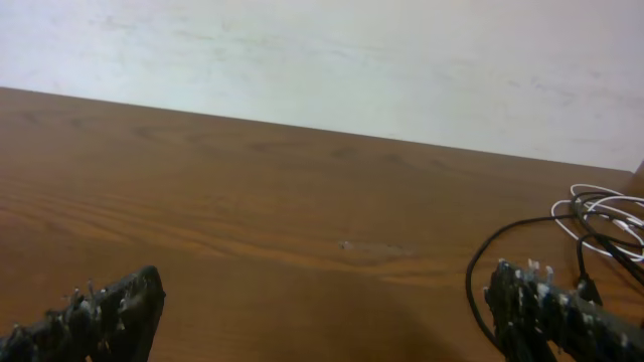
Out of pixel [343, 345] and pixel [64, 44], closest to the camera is pixel [343, 345].
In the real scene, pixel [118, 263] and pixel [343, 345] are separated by 8.6 inches, point to point.
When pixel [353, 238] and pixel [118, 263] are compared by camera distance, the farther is pixel [353, 238].
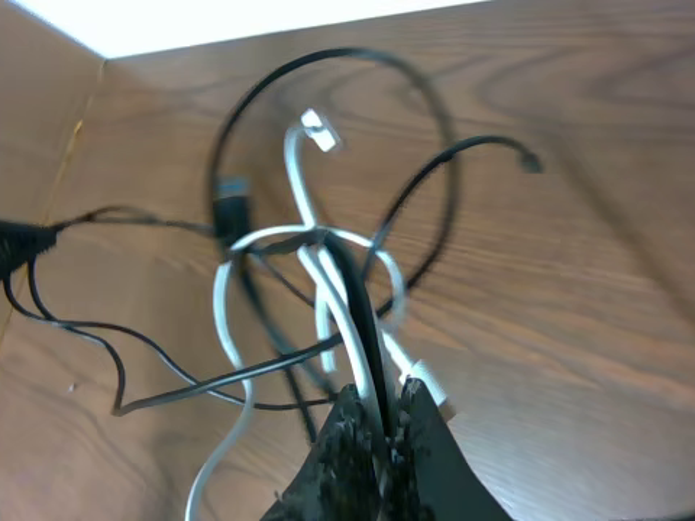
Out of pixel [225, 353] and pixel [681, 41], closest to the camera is pixel [681, 41].
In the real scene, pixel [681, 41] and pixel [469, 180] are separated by 7.8 inches, point to point.
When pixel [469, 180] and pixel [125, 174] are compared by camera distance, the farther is pixel [125, 174].
